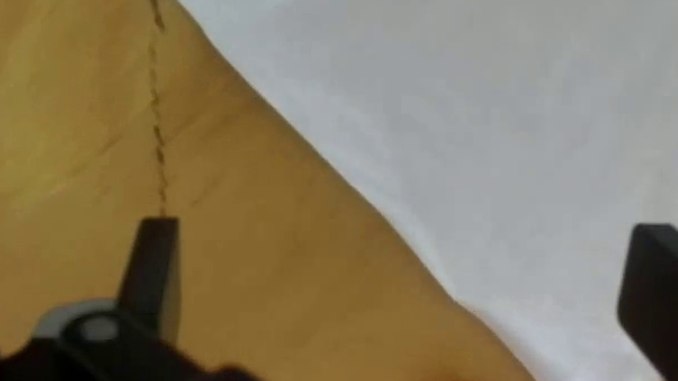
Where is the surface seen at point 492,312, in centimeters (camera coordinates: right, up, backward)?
(4.0, -3.2, -22.7)

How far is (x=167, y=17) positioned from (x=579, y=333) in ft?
0.446

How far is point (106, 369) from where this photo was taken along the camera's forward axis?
10.4 cm

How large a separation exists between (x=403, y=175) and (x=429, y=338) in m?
0.049

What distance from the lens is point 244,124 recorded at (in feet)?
0.681

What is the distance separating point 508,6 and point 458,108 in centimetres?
2.7

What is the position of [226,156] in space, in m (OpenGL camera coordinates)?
(-0.029, 0.009, -0.210)

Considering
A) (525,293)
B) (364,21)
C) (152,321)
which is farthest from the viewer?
(525,293)

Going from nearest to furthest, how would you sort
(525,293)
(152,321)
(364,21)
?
(152,321)
(364,21)
(525,293)

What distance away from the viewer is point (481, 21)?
200 millimetres

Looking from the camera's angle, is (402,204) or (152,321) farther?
(402,204)

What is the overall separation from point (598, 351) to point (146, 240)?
0.141 m

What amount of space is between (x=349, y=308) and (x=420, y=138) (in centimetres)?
5.1

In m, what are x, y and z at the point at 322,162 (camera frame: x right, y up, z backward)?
(-0.005, 0.007, -0.213)

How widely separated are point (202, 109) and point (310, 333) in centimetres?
6.9

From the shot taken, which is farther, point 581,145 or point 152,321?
point 581,145

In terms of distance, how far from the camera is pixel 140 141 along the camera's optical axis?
206mm

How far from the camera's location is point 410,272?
22.5cm

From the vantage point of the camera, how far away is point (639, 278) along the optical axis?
16.1cm

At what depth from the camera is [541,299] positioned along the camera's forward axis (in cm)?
22.6

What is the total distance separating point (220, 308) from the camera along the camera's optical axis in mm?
224

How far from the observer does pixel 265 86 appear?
0.663ft
